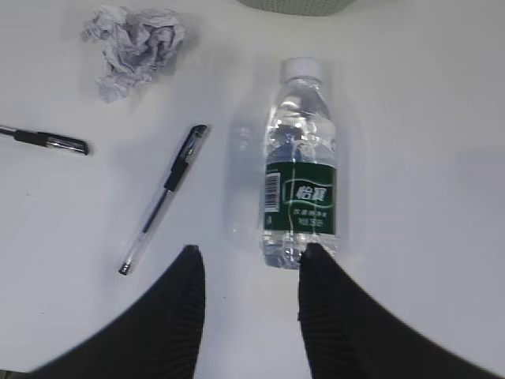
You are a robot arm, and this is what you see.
Input: What advance is still needed to bring the fingertips level with the bottle at 301,136?
a. 112 millimeters
b. 198 millimeters
c. 36 millimeters
d. 63 millimeters
Output: b
Input: Which way must you shift to be aligned with the bottle at 301,136: left or right?
a. right
b. left
Output: a
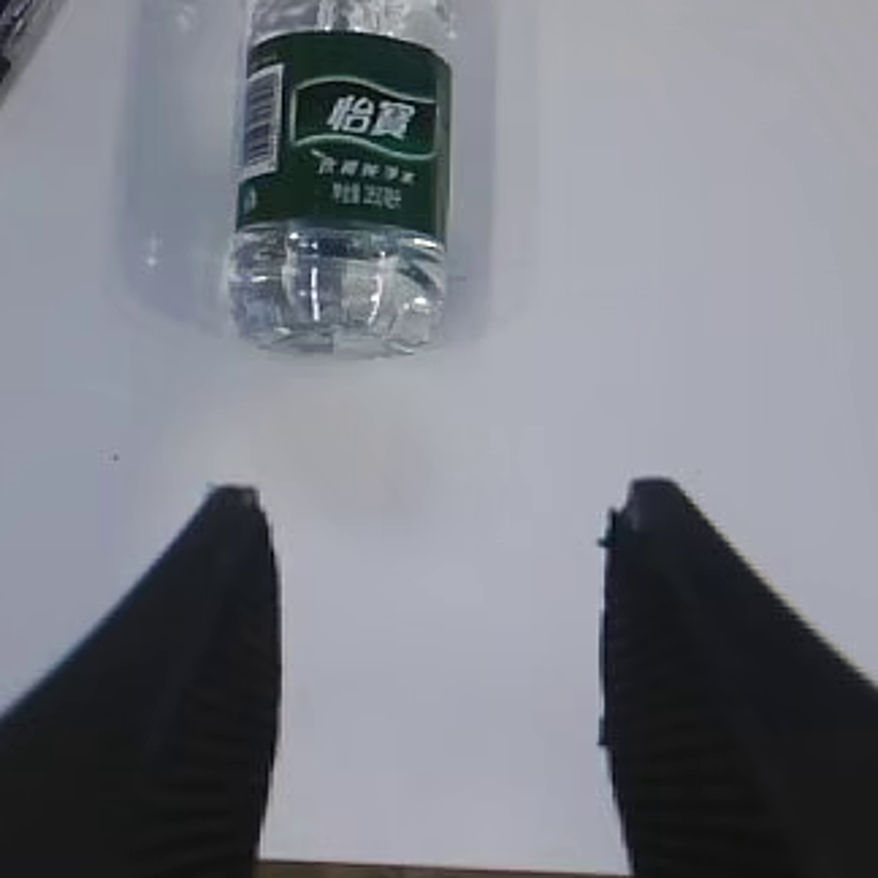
Input: What advance is still needed to bring the fingertips level with the bottle at 345,104?
a. 242 millimeters
b. 148 millimeters
c. 90 millimeters
Output: a
Input: Which way must you shift to be aligned with the bottle at 345,104: left or right?
a. right
b. left
Output: b
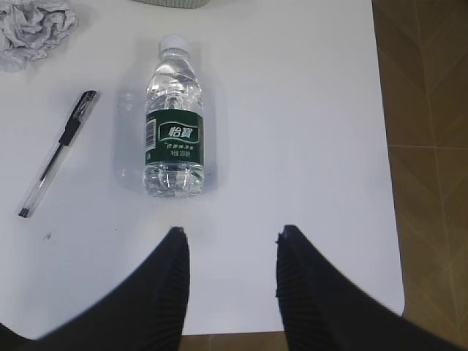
Input: What advance is still needed to bring the fingertips level with the bottle at 174,175?
a. 421 millimeters
b. 824 millimeters
c. 110 millimeters
d. 215 millimeters
Output: d
Input: Which way must you shift to be aligned with the bottle at 174,175: left or right?
a. right
b. left
Output: b
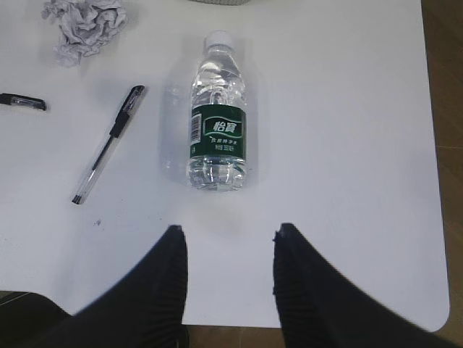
Input: What advance is still needed to bring the fingertips level with the bottle at 218,146?
a. 228 millimeters
b. 113 millimeters
c. 28 millimeters
d. 56 millimeters
Output: a
